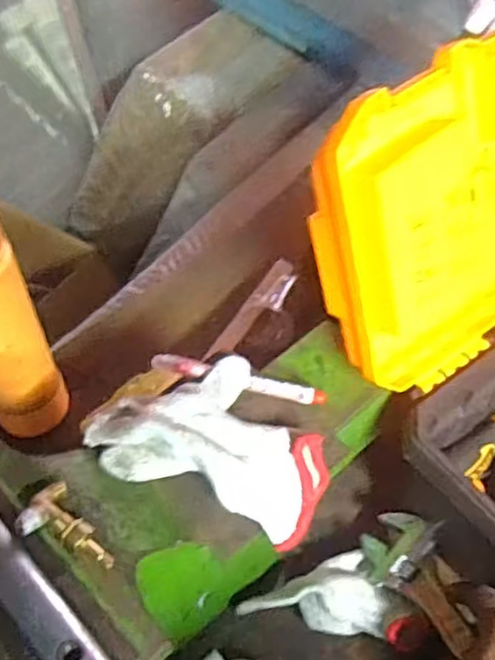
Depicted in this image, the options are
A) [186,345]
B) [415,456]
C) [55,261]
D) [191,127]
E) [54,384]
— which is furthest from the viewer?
[55,261]

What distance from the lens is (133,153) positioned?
60.03 inches

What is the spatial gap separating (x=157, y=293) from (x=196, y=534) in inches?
16.62

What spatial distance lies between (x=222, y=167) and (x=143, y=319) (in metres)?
0.625

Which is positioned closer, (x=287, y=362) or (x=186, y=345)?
(x=287, y=362)

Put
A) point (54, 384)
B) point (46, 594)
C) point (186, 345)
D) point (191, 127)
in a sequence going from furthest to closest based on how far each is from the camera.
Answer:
point (191, 127)
point (186, 345)
point (54, 384)
point (46, 594)

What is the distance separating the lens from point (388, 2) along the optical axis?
4.636 feet

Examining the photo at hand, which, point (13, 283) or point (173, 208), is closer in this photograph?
point (13, 283)

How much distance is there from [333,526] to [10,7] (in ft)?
5.539

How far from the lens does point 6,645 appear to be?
341 millimetres

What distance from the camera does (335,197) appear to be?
462 millimetres

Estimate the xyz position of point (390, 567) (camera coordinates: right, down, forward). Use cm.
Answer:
(11.9, 19.8, 55.3)

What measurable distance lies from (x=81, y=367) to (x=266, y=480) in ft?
1.203

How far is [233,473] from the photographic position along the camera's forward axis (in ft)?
1.443

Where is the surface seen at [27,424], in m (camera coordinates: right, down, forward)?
(-0.224, 0.097, 0.676)

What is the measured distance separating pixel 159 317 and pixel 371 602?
40.6 centimetres

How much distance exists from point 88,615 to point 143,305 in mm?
490

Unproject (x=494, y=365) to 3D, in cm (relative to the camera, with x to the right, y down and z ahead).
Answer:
(20.4, 3.3, 58.7)

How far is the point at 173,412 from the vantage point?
0.460m

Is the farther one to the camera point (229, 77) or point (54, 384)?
point (229, 77)

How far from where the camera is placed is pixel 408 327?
52.6 cm

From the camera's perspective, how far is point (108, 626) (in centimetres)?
34.7

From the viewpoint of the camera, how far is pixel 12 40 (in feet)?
6.163
